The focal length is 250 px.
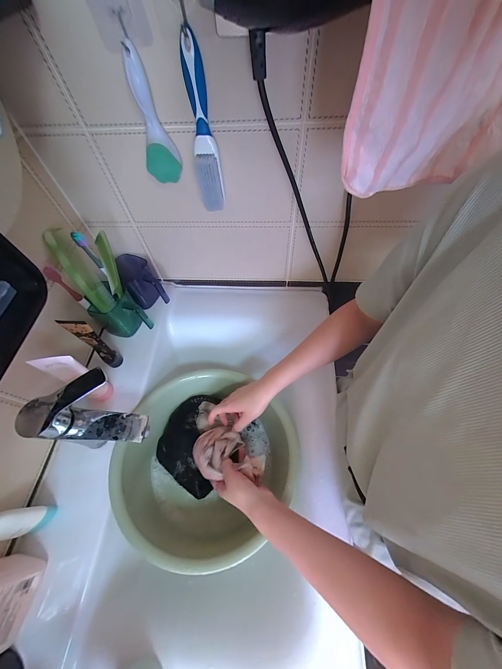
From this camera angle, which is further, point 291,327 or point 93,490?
point 291,327

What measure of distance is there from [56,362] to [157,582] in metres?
0.365

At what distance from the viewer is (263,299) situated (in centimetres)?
60.8

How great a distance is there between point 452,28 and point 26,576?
661 millimetres

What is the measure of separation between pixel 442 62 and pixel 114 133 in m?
0.387

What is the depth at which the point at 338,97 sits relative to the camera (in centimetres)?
30.5

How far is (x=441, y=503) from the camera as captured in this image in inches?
7.76

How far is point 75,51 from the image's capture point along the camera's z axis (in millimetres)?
321

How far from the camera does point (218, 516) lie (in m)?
0.471

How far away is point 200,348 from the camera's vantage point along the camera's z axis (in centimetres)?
61.2

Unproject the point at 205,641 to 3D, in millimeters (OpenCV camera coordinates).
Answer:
(-61, 414, 343)

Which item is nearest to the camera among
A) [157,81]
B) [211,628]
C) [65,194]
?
[157,81]

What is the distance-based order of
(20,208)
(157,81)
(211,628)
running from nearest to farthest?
(157,81) < (211,628) < (20,208)

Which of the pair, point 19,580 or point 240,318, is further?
point 240,318

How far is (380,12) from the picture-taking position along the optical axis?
0.139 meters

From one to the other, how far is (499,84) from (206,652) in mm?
664

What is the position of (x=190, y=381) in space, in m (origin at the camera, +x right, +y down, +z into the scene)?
(-0.127, 0.097, 0.529)

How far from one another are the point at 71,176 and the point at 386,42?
0.469 m

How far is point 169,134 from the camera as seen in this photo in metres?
0.354

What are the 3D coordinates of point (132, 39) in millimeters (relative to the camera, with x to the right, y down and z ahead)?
(-129, -322, 276)

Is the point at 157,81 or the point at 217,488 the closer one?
the point at 157,81

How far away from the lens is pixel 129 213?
46.6 cm

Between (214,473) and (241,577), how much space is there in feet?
0.516
